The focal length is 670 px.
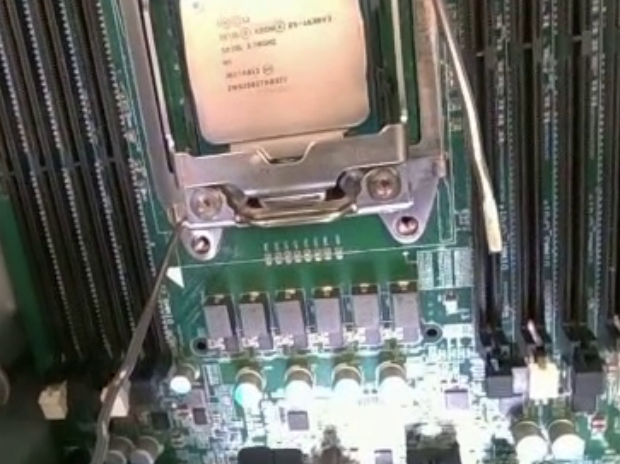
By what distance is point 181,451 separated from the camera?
8.28 inches

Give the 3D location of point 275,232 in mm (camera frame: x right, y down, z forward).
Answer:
(-10, 0, 184)

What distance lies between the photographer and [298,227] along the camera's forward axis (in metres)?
0.18

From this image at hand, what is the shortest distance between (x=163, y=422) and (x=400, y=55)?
12.8 centimetres

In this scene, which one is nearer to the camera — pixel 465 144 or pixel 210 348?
pixel 465 144

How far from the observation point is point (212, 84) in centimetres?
16.6

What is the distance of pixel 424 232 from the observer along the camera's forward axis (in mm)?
181

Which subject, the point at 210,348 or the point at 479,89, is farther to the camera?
the point at 210,348

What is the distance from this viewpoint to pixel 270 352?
0.20 m

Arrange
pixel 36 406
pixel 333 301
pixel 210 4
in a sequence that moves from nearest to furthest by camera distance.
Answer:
pixel 210 4 < pixel 333 301 < pixel 36 406

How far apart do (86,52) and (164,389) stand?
0.332 ft

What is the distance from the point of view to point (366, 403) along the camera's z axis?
198 mm

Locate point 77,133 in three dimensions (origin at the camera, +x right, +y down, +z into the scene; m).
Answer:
(-0.062, -0.027, 0.176)

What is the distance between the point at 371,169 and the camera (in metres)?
0.17

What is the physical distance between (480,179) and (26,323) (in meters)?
0.14

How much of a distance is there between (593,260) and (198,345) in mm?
108

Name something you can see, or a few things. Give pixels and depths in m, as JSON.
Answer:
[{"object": "green board", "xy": [352, 289], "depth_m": 0.185}, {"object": "cpu cover", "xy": [292, 157], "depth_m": 0.172}, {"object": "seated cpu", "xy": [272, 46], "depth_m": 0.163}]

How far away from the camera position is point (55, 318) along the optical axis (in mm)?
196
